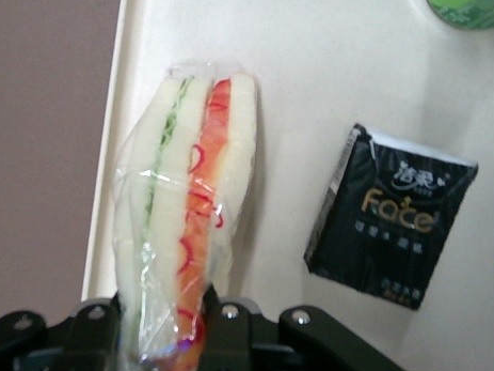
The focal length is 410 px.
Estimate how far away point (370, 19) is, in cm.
20.4
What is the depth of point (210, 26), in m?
0.21
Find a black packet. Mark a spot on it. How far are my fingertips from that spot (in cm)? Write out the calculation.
Where the fingertips would meet: at (173, 276), depth ≈ 15.5 cm
Black packet: at (397, 190), depth ≈ 18.0 cm
Forward = object depth − fingertip depth = 18.0 − 15.5 = 2.5 cm
Right of the fingertips ≈ 9.7 cm
Down from the fingertips ≈ -2.9 cm
Distance = √(forward² + right² + down²) = √(2.5² + 9.7² + (-2.9)²) = 10.4 cm
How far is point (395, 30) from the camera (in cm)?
20.3
